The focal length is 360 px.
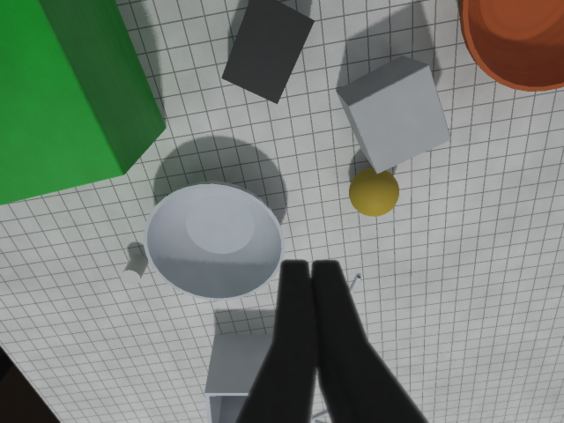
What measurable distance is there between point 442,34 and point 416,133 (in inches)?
3.21

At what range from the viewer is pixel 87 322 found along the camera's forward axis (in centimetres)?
38.3

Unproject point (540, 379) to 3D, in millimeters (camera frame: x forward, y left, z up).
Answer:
(449, -320, -208)

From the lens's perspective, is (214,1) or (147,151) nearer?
(214,1)

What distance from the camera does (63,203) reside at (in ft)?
1.033

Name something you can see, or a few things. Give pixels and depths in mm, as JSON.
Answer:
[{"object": "bowl", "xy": [214, 241], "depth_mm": 333}, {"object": "bin", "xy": [233, 374], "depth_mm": 354}, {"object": "box", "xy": [69, 97], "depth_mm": 181}, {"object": "cap", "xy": [135, 270], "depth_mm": 324}, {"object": "ball", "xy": [374, 192], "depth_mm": 276}, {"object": "block", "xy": [395, 112], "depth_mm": 232}]

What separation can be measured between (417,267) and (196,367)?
27.3cm

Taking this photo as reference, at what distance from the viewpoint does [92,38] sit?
0.660 feet

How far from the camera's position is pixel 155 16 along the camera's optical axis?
0.815ft

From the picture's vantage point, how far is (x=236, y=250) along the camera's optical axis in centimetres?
33.9

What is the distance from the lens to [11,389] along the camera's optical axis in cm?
126.8

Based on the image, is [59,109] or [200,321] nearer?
[59,109]

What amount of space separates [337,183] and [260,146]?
0.073 metres

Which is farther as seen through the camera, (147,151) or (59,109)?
(147,151)

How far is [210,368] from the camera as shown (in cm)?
35.8

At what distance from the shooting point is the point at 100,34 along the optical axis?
212 mm

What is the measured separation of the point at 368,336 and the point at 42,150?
35.2 cm

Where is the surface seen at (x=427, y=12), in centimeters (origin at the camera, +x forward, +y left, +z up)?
(25.2, -10.1, 13.8)
